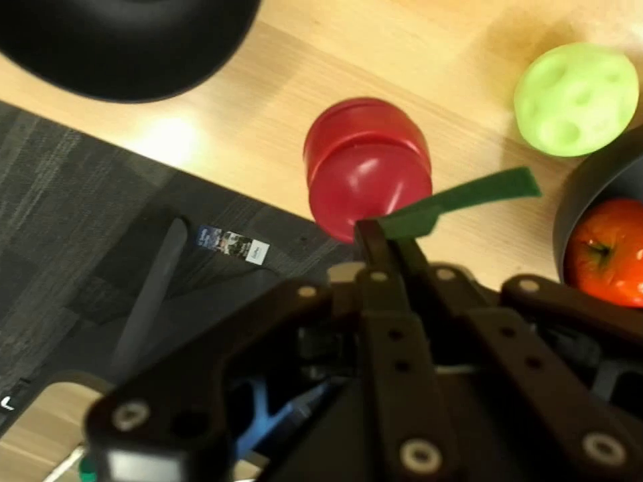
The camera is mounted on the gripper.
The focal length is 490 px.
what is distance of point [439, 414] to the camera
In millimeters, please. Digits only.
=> 74
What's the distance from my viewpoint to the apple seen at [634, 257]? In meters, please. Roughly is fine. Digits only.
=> 0.33
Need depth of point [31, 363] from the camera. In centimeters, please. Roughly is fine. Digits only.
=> 187
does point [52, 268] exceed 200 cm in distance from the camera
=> No
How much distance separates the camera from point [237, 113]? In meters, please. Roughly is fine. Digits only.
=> 0.34
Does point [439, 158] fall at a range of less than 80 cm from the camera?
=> Yes
